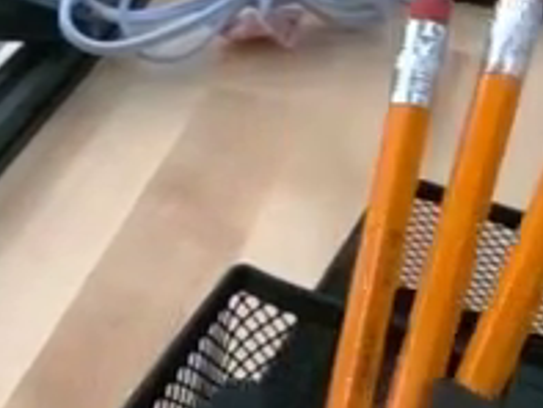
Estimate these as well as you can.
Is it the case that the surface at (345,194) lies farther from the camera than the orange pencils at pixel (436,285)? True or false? true
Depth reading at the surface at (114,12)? roughly 37.6 centimetres
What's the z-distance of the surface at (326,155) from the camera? roughly 34.9 centimetres
